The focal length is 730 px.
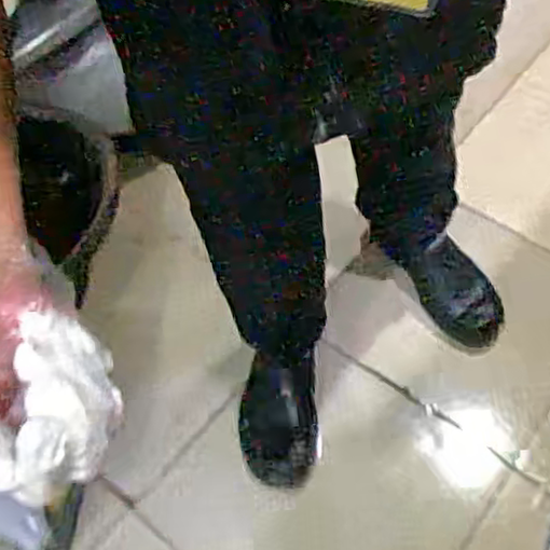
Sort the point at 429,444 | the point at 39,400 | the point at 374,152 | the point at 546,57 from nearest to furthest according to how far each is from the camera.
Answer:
the point at 39,400
the point at 374,152
the point at 429,444
the point at 546,57

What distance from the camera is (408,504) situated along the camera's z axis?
1.101 meters

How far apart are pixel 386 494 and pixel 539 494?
0.218 m

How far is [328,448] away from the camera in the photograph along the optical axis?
3.748 feet

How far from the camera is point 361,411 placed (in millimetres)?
1175

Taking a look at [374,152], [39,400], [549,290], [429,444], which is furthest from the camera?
[549,290]

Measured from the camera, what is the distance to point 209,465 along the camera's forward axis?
1.166 m

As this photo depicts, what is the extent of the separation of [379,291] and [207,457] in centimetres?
39.1

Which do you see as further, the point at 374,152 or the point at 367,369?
the point at 367,369

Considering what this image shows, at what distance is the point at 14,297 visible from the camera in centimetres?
40.1

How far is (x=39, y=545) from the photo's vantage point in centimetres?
100.3

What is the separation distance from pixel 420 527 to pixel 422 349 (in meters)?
0.274

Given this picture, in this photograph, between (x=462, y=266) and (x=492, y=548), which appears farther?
(x=462, y=266)

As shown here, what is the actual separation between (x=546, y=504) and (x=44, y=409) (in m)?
0.934

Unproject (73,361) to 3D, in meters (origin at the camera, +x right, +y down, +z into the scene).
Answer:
(-0.096, 0.041, 0.348)

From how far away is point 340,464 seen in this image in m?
1.137

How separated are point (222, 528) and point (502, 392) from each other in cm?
48.2

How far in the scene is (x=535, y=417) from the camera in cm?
115.5

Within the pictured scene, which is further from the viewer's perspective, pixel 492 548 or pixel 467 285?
pixel 467 285

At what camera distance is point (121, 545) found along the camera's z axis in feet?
3.545

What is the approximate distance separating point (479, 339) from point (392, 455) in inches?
9.50

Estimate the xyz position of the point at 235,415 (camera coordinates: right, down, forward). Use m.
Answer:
(-0.065, 0.228, 1.206)

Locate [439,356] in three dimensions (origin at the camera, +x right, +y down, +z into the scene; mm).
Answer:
(267, 131, 1204)
